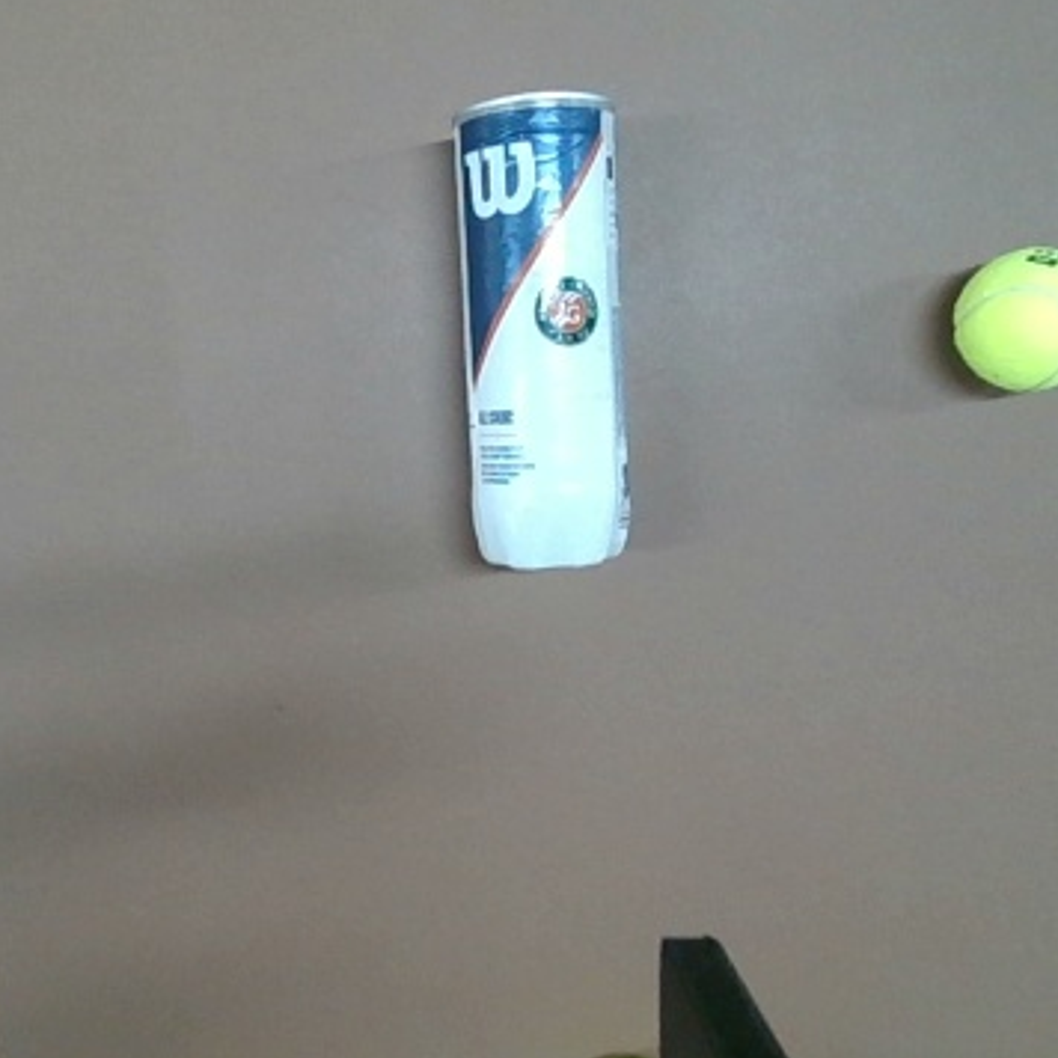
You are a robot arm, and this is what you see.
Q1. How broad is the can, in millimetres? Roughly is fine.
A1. 71mm

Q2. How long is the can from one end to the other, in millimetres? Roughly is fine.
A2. 211mm

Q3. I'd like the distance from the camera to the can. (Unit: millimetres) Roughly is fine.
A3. 508mm

